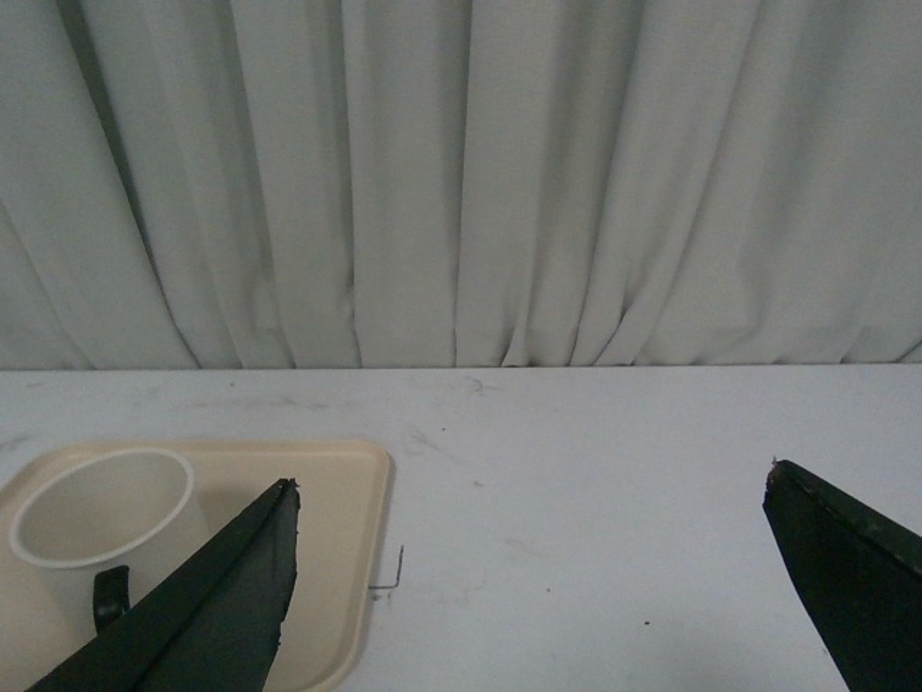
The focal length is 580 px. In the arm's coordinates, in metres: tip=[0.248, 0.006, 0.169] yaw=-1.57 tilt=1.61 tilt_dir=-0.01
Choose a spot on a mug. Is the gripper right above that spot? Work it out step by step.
Mug: pixel (123, 508)
Where the gripper would land: below the image
Offset right in the image ≈ -0.222 m
Offset up in the image ≈ 0.192 m
Image right, in the arm's axes = (cos(yaw), sin(yaw)) = (cos(-1.57), sin(-1.57)) = (0.001, -1.000)
Image up, in the arm's axes = (-sin(yaw), cos(yaw)) = (1.000, 0.001)
Move = offset right * image right + offset up * image up = -0.222 * (0.001, -1.000) + 0.192 * (1.000, 0.001) = (0.192, 0.222) m
Target = tip + move = (0.248, 0.006) + (0.192, 0.222) = (0.440, 0.228) m
Distance to move = sqrt(0.192^2 + 0.222^2) = 0.294 m
Lined up (within 0.02 m)? 0.294 >= 0.02, so no
